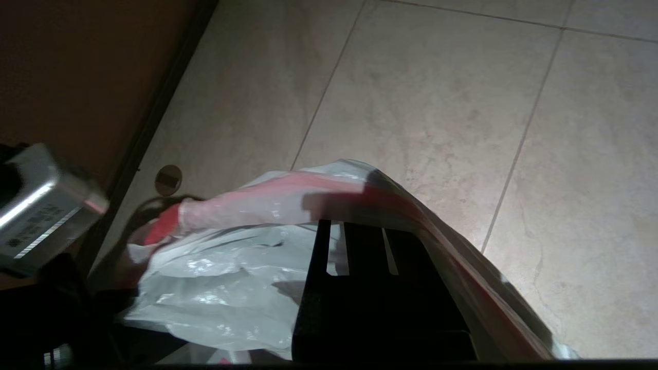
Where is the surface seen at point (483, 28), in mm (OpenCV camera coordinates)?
(231, -237, 498)

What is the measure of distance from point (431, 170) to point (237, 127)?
1.117 feet

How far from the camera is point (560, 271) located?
40.2 cm

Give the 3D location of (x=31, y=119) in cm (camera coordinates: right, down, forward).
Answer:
(-43.0, -9.4, 47.0)

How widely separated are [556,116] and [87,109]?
27.71 inches

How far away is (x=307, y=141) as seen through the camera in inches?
21.35

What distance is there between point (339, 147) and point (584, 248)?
0.349 meters

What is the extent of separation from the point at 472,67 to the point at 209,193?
0.471m

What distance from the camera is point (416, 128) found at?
493 millimetres

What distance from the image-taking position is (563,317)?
391 mm

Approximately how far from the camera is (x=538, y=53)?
0.467 metres

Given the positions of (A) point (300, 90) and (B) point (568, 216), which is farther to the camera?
(A) point (300, 90)

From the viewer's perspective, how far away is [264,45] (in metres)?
0.610

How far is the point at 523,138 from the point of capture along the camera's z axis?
0.448m

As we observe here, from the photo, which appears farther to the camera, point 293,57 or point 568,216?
point 293,57

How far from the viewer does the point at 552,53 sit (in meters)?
0.462

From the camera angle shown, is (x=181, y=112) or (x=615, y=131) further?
(x=181, y=112)

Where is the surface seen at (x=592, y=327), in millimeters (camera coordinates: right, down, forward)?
(304, 166, 381)

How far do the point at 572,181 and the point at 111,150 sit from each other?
726mm

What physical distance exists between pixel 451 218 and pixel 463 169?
71 mm

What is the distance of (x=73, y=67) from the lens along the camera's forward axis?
495mm
